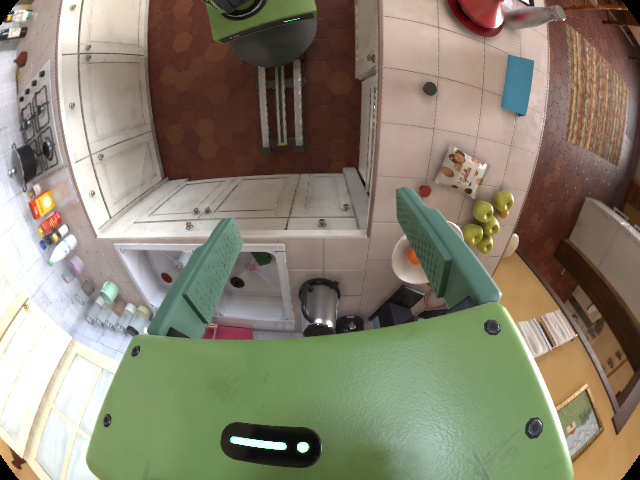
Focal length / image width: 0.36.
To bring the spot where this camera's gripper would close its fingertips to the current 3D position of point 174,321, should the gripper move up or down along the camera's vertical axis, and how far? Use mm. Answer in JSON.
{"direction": "down", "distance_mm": 48}

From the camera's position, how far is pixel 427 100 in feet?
1.830

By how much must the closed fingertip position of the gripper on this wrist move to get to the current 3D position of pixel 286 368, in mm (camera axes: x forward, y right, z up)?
(-103, -3, -41)

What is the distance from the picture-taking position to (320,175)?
1.487m

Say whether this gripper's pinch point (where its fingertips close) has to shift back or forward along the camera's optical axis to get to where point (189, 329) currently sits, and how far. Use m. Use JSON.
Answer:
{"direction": "back", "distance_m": 0.058}

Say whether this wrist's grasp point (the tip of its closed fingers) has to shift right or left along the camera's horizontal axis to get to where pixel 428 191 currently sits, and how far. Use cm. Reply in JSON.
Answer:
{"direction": "right", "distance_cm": 36.3}

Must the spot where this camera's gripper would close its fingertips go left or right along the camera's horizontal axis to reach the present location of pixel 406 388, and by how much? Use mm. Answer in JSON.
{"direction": "right", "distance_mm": 19}

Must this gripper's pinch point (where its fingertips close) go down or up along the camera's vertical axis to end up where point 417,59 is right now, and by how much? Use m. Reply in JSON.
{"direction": "up", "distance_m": 0.509}

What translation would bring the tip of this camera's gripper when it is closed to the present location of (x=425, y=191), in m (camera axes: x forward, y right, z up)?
(0.556, 0.352, 0.146)

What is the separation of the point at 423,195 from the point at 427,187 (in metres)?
0.031

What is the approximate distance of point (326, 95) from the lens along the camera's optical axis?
4.264 feet

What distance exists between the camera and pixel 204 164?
1.550 metres

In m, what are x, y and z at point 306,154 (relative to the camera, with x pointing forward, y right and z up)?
(1.531, -0.093, 0.591)

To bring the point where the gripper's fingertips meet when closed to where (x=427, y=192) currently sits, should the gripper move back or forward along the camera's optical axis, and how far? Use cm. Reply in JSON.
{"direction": "forward", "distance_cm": 55.8}

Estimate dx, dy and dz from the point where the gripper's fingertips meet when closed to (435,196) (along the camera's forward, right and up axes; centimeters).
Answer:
(59.1, 40.9, 13.8)

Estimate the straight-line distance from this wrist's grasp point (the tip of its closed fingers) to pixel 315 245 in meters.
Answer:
0.712

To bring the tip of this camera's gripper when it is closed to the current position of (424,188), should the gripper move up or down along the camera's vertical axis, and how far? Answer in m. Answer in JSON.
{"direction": "up", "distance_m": 0.154}

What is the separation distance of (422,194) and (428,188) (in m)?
0.029

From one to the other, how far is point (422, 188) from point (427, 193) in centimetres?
2.8

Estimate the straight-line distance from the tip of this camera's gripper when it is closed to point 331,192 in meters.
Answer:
1.129
